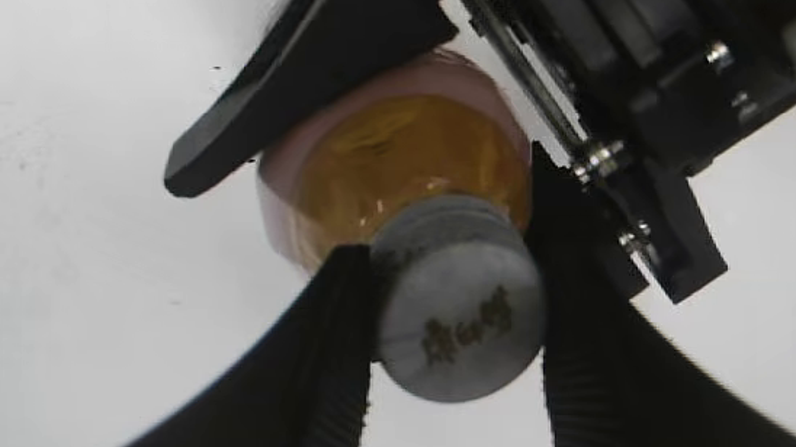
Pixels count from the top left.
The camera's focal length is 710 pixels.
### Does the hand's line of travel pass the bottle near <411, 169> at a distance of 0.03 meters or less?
yes

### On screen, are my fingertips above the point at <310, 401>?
yes

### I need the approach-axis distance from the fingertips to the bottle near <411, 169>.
roughly 2.0 centimeters

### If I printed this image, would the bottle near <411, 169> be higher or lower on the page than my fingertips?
higher

